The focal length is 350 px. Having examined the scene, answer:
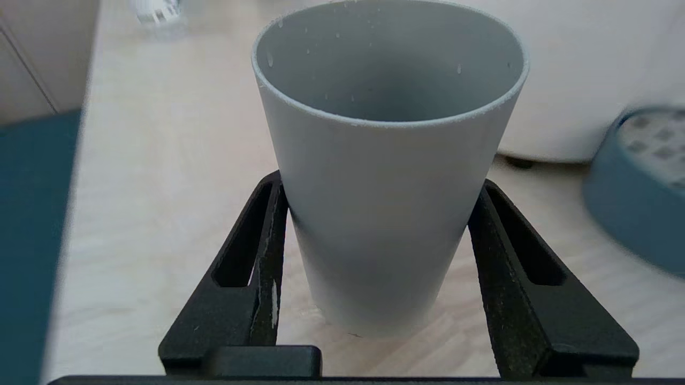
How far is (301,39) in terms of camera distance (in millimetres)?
110

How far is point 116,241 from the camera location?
23.6 cm

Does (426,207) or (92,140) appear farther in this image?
(92,140)

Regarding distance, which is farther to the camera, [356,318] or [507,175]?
[507,175]

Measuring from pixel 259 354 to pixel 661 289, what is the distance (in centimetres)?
24.9

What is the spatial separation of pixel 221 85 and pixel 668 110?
1.397 ft

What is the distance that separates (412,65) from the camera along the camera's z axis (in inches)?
4.94

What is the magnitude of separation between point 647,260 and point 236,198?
0.28 meters

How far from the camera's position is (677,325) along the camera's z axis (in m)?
0.19

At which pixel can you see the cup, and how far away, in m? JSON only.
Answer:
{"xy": [385, 161], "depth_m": 0.076}

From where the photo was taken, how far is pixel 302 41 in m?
0.11

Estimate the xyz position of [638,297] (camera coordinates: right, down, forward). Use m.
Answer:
(0.173, 0.060, 0.200)

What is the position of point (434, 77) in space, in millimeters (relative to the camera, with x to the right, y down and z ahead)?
(33, -42, 123)

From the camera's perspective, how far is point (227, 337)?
7.3 centimetres

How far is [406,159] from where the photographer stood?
0.07 m

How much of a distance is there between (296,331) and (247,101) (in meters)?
0.28

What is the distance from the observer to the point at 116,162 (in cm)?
30.4

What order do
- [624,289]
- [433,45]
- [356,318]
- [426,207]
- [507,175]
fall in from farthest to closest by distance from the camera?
[507,175] → [624,289] → [356,318] → [433,45] → [426,207]
